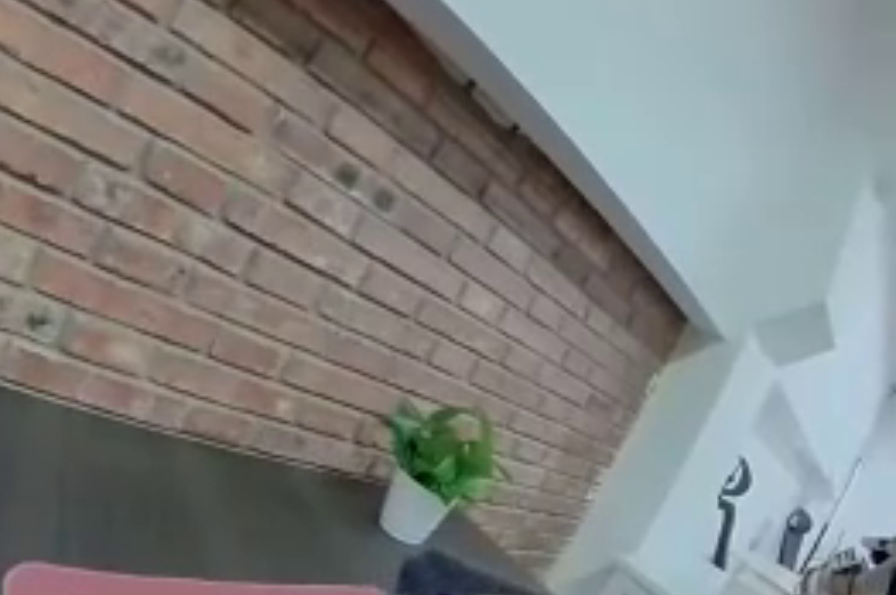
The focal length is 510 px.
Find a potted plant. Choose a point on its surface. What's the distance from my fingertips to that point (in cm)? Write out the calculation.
Where the fingertips would meet: pixel (471, 588), depth ≈ 11.0 cm
Potted plant: pixel (442, 453), depth ≈ 76.0 cm
Ahead = object depth - fingertip depth = 76.0 - 11.0 = 65.0 cm
Right of the fingertips ≈ 0.2 cm
Down from the fingertips ≈ 9.9 cm
Straight-line distance = √(ahead² + right² + down²) = √(65.0² + 0.2² + 9.9²) = 65.7 cm
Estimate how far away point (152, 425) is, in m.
0.662
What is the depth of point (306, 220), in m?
0.703
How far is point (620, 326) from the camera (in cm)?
125.2
